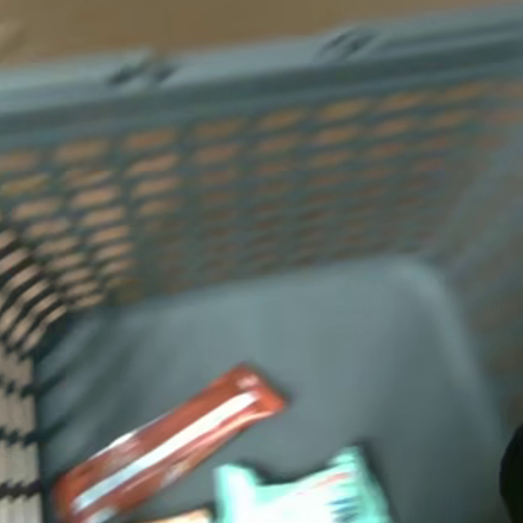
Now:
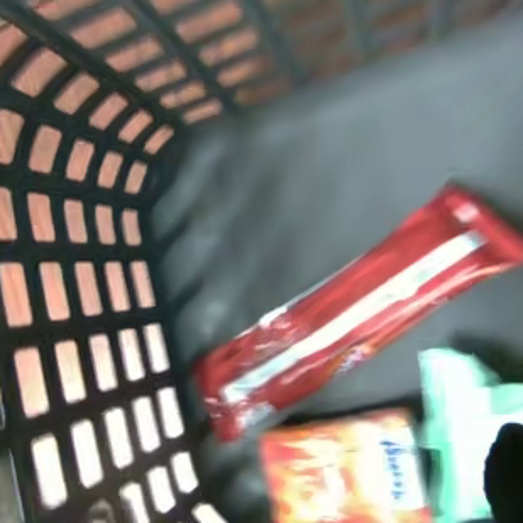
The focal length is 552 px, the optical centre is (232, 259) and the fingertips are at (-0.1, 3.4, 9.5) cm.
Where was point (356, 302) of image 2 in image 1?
[180, 431]
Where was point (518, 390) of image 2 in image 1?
[274, 488]
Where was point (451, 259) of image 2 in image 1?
[239, 407]
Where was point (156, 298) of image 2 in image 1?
[35, 425]
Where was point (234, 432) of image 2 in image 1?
out of view
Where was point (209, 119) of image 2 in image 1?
[93, 306]
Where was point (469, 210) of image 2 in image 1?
[251, 379]
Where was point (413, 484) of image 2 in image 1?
out of view
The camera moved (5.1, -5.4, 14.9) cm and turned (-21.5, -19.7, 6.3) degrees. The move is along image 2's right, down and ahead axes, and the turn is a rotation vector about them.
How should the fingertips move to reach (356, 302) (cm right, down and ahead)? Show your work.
In image 1: (180, 431)
Lens distortion: small
With the camera's turn undone = (180, 431) rotated by (21.5, 19.7, -6.3) degrees = (381, 213)
Disparity in y = 213 - 302 = -89 px
Pixels from centre = 213 - 259 = -46 px
Depth = (focal length * move down - pixels from centre * move ahead) / disparity = (552 * (-5.4) - (-46) * 14.9) / (-89) = (-2980.8 - (-685.4)) / (-89) = -2295.4 / (-89) = 25.8 cm
Right of the camera = (x - centre x) * depth / focal length = (356 - 232) * 25.8 / 552 = 5.8 cm
Down from the camera = (y - centre y) * depth / focal length = (302 - 259) * 25.8 / 552 = 2.0 cm
From the fingertips = (right, down, depth) - fingertips = (5.8, 2.0, 25.8) - (-0.1, 3.4, 9.5) = (5.9, -1.4, 16.3) cm
If I closed now, would that point be between the fingertips? no
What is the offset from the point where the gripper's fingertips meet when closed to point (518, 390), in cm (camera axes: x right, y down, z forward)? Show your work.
In image 1: (274, 488)
Lens distortion: small
With the camera's turn undone = (274, 488) rotated by (21.5, 19.7, -6.3) degrees = (483, 261)
Disparity in y = 261 - 390 = -129 px
Pixels from centre = 261 - 259 = 2 px
Depth = (focal length * move down - pixels from centre * move ahead) / disparity = (552 * (-5.4) - 2 * 14.9) / (-129) = (-2980.8 - 29.8) / (-129) = -3010.6 / (-129) = 23.3 cm
Right of the camera = (x - centre x) * depth / focal length = (518 - 232) * 23.3 / 552 = 12.1 cm
Down from the camera = (y - centre y) * depth / focal length = (390 - 259) * 23.3 / 552 = 5.5 cm
From the fingertips = (right, down, depth) - fingertips = (12.1, 5.5, 23.3) - (-0.1, 3.4, 9.5) = (12.2, 2.1, 13.8) cm
If I closed now, would that point be between the fingertips? no
